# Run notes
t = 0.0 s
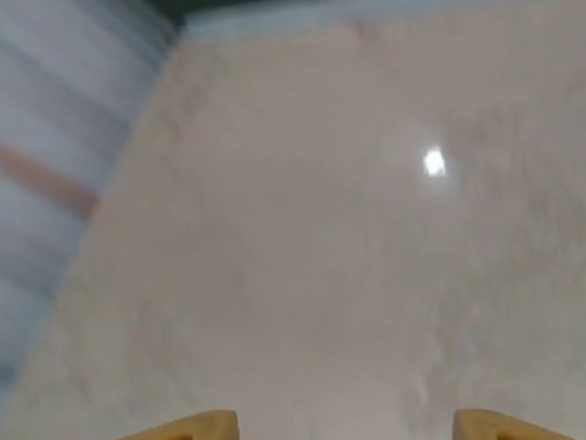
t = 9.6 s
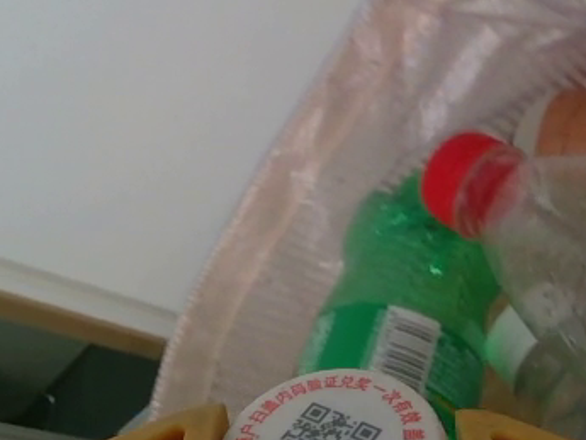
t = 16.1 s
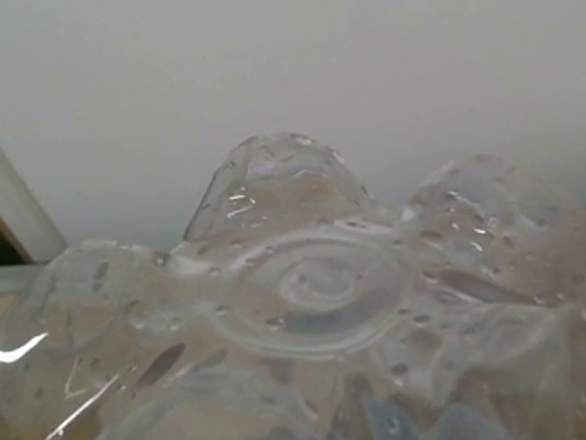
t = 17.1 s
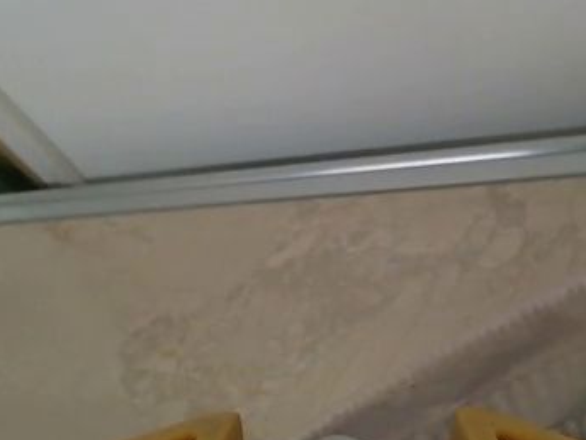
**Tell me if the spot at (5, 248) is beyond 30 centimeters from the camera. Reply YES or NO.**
YES.

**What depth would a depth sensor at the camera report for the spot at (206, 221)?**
That's 64.2 centimeters.

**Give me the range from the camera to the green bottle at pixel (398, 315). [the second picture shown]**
Its depth is about 21.2 centimeters.

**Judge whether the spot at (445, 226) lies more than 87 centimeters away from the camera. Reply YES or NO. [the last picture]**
NO.

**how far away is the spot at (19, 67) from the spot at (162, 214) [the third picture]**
Roughly 20.3 centimeters.

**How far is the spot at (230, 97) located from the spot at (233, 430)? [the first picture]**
About 69.3 centimeters, straight-line.

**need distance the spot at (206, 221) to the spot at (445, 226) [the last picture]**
approx 23.1 centimeters

